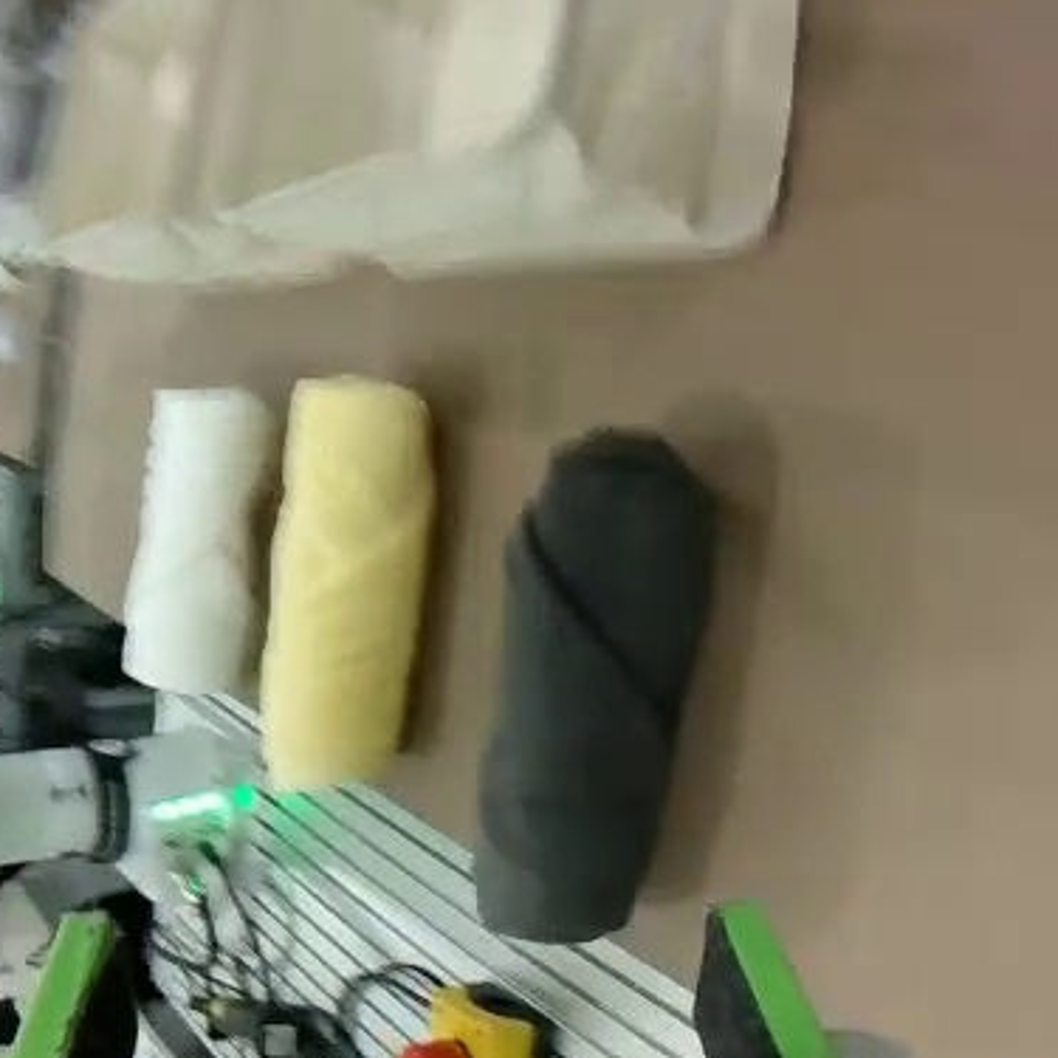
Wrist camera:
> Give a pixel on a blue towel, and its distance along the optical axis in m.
I can't answer that: there isn't a blue towel in the photo.
